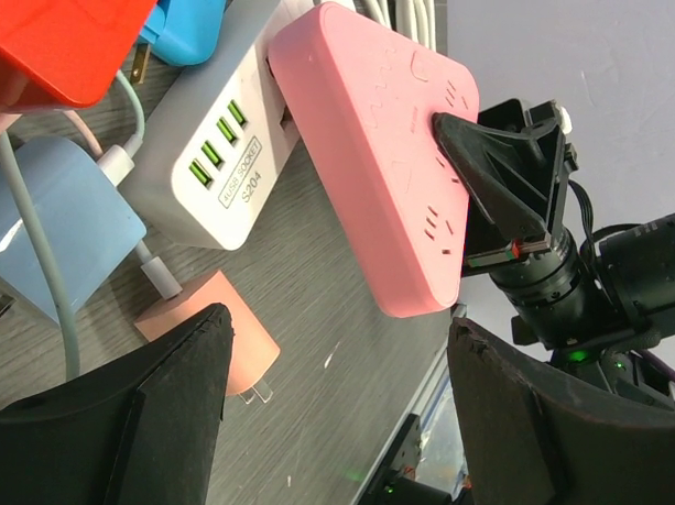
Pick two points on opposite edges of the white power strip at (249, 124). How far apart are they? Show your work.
Actual size ≈ 5.7 cm
Edges: (174, 84), (293, 147)
Size in pixels = √((293 − 174)² + (147 − 84)²) = 135 px
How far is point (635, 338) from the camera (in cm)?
31.0
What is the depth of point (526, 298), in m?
0.31
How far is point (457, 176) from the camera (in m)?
0.24
